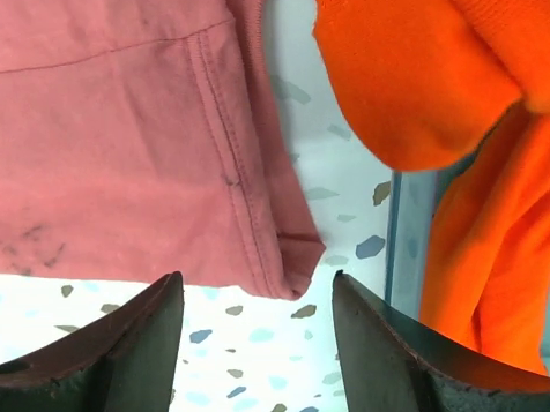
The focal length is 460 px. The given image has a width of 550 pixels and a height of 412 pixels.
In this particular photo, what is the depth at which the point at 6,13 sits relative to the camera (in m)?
0.160

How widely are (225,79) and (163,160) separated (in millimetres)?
46

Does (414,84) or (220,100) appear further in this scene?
(220,100)

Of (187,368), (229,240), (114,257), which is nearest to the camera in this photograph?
(229,240)

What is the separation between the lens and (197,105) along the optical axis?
0.173 meters

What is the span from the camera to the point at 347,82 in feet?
0.351

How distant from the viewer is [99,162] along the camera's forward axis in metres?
0.193

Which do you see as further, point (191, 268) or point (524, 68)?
point (191, 268)

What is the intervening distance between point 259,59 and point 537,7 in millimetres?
105

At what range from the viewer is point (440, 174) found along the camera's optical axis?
0.186 m

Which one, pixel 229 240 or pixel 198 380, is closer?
pixel 229 240

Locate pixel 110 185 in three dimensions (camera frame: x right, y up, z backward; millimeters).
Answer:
(-73, 9, -199)

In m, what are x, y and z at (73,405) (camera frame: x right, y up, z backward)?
(-0.028, -0.028, -0.060)

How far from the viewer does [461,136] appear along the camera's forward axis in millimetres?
95

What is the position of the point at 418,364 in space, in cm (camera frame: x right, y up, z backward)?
(2.4, -2.6, -7.5)

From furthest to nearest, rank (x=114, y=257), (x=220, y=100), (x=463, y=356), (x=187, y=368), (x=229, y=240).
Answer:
(x=187, y=368)
(x=114, y=257)
(x=229, y=240)
(x=220, y=100)
(x=463, y=356)

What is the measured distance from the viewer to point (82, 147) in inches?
7.44

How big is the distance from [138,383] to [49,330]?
0.190 m

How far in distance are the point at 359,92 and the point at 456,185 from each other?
0.093 metres

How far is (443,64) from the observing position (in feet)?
0.287

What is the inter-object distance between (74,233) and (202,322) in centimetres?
8.4

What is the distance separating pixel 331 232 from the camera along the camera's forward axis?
0.218m

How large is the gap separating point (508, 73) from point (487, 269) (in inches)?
3.76
